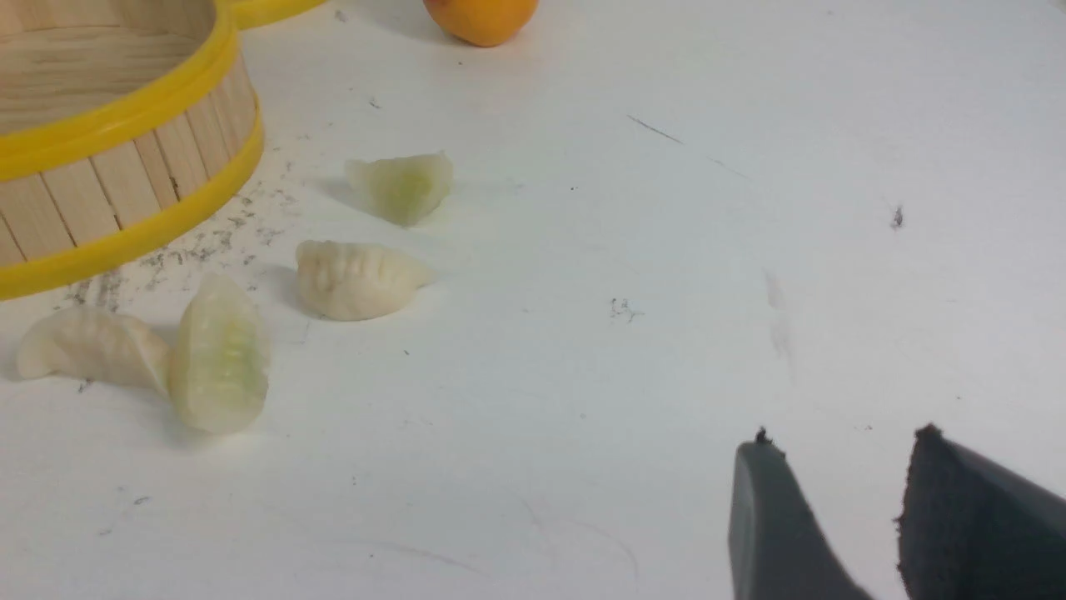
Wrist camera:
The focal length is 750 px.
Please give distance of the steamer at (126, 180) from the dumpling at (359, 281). 4.5 inches
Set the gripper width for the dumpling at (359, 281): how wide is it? 1.3 inches
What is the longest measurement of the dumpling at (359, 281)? 2.0 inches
